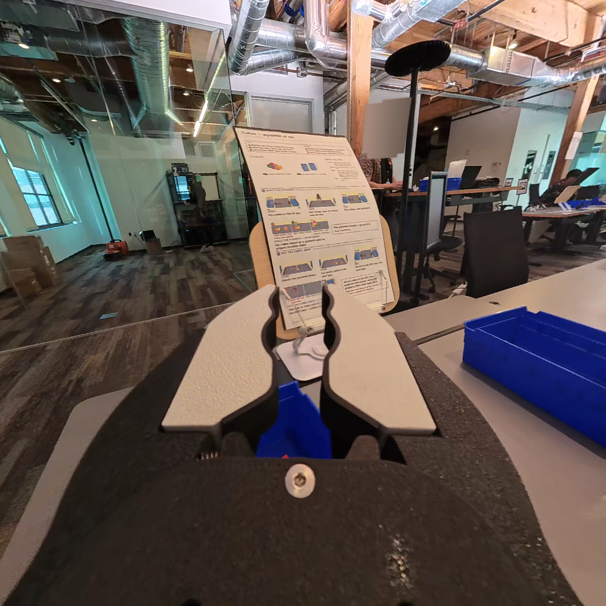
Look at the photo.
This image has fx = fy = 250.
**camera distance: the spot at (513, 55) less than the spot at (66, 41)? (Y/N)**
N

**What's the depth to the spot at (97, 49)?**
around 2.94 m

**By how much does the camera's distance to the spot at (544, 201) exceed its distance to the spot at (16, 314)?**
around 0.89 m

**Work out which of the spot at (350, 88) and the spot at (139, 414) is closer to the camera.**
the spot at (139, 414)

